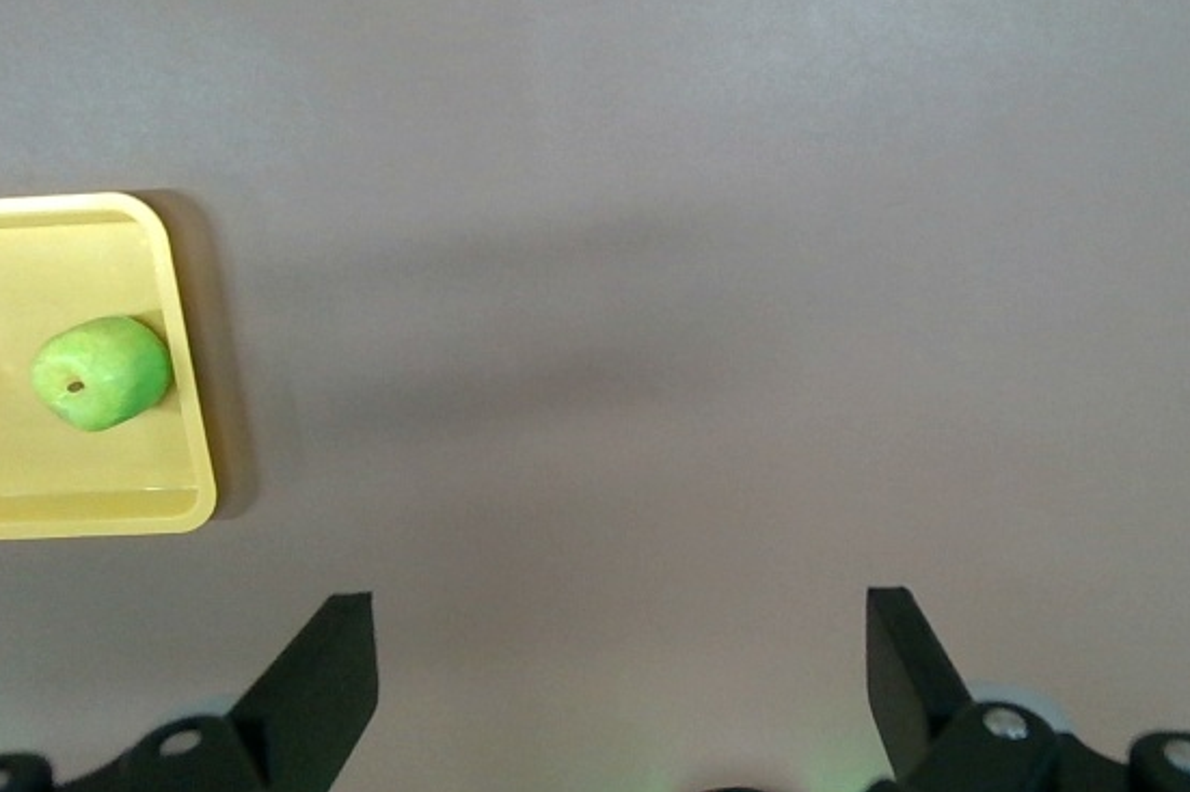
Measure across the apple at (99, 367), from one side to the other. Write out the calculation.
Real size ~ 7.5 cm
Edge pixels: (78, 325), (126, 421)
Apparent size = sqrt((126 - 78)**2 + (421 - 325)**2) = 107 px
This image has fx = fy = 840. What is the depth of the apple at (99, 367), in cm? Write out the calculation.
Depth = focal length * real size / apparent size = 840 * 7.5 / 107 = 58.9 cm
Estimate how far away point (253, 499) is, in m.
0.666
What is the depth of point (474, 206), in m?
0.604
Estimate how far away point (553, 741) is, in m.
0.706
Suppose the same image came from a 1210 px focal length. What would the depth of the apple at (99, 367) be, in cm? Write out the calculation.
Depth = focal length * real size / apparent size = 1210 * 7.5 / 107 = 84.8 cm
